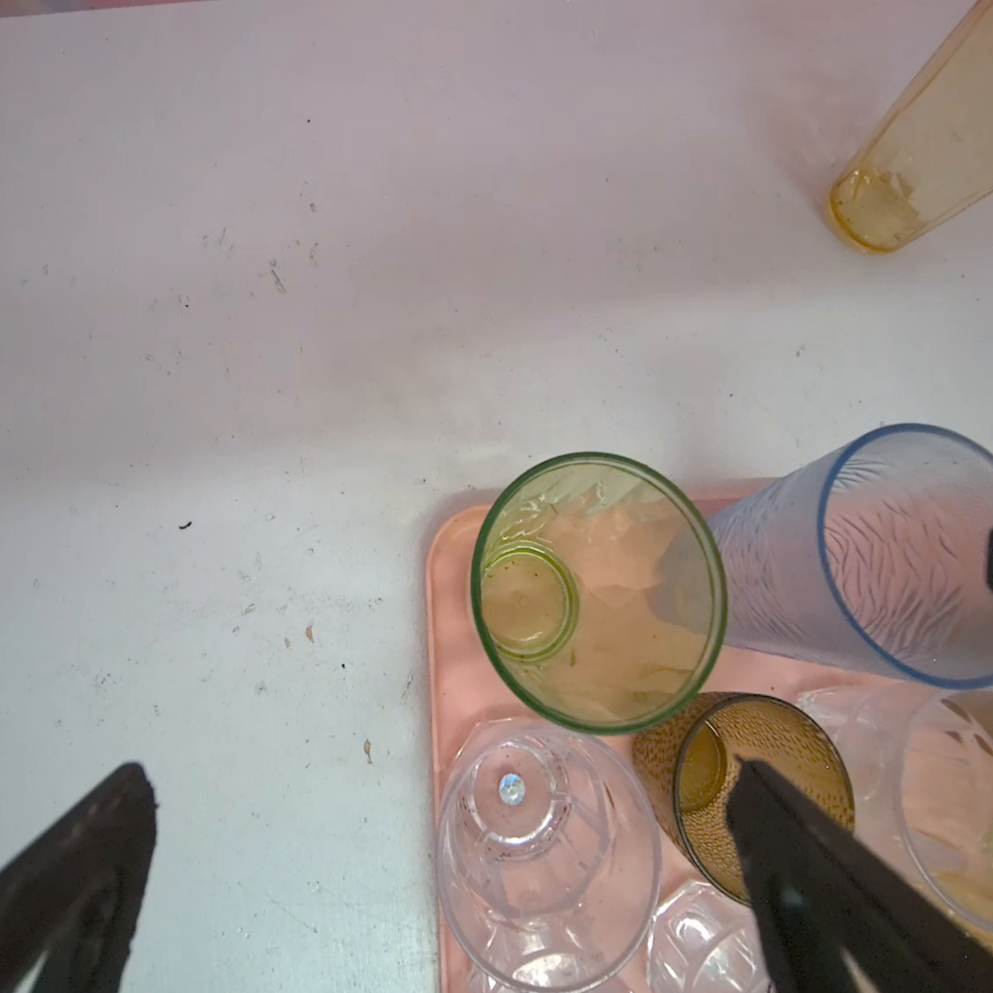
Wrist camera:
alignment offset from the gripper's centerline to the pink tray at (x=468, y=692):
1.7 centimetres right and 15.2 centimetres down
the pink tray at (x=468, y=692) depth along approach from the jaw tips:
16.7 centimetres
